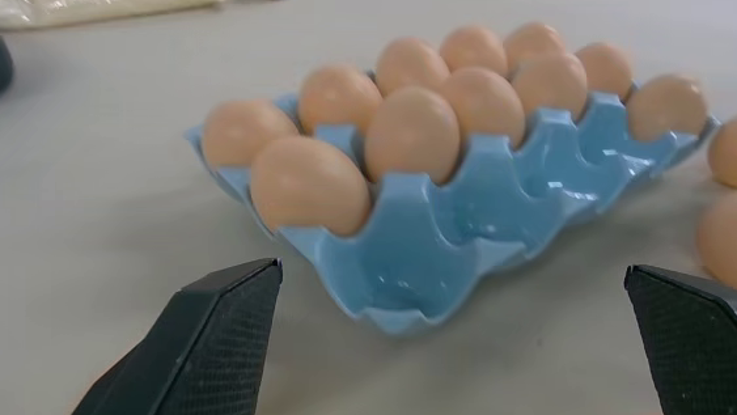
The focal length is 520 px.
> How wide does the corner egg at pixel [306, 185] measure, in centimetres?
The true width of the corner egg at pixel [306, 185] is 4.1 centimetres.
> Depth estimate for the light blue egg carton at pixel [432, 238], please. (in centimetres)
In camera coordinates, the light blue egg carton at pixel [432, 238] has a depth of 18.3 centimetres.
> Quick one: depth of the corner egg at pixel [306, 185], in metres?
From the viewpoint of this photo, the corner egg at pixel [306, 185] is 0.174 metres away.
